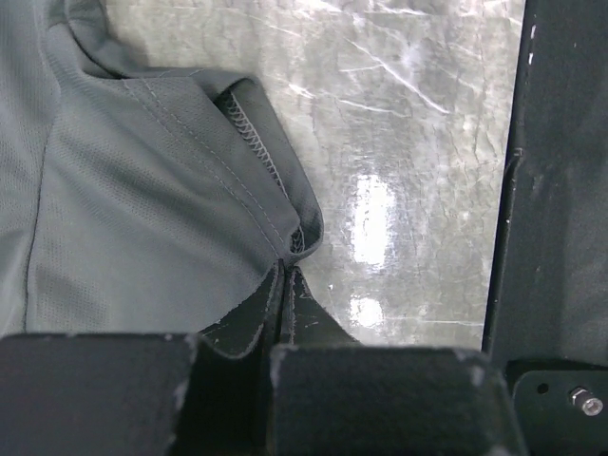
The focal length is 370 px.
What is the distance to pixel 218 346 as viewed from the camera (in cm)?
7.1

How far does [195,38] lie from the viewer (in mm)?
159

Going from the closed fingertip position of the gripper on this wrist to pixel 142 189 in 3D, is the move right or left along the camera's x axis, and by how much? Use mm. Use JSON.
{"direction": "left", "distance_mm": 66}

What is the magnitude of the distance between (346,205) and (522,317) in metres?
0.11

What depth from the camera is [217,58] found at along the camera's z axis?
161mm

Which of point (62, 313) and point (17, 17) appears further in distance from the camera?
point (62, 313)

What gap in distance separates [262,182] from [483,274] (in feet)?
0.39

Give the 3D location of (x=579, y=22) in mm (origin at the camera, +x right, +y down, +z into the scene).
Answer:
(120, -90, 160)

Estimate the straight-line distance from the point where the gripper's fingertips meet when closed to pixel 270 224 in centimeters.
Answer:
3.0

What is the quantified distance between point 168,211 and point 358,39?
11.4 centimetres

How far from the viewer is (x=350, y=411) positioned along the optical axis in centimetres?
3.0

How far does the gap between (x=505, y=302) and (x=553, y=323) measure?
28 mm

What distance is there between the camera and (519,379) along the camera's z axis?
0.628 ft

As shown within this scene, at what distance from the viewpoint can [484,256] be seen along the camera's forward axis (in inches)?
7.22

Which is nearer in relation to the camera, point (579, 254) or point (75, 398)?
point (75, 398)

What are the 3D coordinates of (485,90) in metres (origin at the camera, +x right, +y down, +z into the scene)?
(0.083, -0.063, 0.167)

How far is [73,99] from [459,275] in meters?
0.19

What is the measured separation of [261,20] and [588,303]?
0.21m

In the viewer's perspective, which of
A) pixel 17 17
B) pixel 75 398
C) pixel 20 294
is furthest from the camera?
pixel 20 294

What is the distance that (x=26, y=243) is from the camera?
172mm

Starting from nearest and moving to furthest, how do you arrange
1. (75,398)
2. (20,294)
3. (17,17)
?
1. (75,398)
2. (17,17)
3. (20,294)

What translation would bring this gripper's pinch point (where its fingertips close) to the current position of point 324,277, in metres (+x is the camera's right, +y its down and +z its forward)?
(0.017, 0.006, 0.034)

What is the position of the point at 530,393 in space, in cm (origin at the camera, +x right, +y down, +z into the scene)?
(11.9, 8.5, 19.2)

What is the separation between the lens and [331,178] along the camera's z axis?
17.3 cm

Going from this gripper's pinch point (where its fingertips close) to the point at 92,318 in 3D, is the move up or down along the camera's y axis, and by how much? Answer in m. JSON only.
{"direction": "down", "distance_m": 0.025}

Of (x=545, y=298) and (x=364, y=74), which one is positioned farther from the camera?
(x=545, y=298)

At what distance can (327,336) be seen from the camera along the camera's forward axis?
79mm
